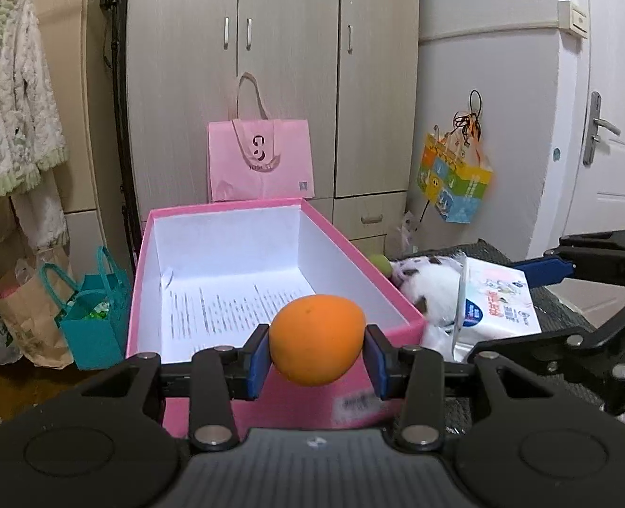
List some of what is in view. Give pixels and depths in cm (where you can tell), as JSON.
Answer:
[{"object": "orange egg-shaped sponge", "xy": [317, 339], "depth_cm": 12.6}, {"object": "open pink box", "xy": [263, 407]}, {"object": "pink tote bag", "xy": [260, 159], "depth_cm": 102.5}, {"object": "pack", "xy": [494, 303], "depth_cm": 15.2}]

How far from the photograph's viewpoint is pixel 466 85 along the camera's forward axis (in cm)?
101.3

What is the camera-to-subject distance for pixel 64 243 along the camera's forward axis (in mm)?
1043

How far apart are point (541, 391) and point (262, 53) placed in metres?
1.155

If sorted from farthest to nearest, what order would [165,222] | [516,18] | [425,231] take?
[425,231] → [516,18] → [165,222]

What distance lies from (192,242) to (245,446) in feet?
1.396

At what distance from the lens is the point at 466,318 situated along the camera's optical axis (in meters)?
0.146

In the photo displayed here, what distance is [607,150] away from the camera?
0.779 m

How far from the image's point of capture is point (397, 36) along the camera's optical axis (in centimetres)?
111.4

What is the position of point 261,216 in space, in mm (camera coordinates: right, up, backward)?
(-68, 50, -467)

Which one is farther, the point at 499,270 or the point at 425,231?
the point at 425,231

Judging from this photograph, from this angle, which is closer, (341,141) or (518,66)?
(518,66)

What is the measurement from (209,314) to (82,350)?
73.1 centimetres

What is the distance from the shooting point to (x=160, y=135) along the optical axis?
38.63 inches

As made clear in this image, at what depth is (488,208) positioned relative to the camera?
1006mm

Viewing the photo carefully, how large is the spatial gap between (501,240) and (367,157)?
1.935 ft

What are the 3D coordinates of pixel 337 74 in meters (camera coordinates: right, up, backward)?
(0.085, 0.616, -1.107)

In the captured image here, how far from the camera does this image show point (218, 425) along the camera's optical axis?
6.4cm
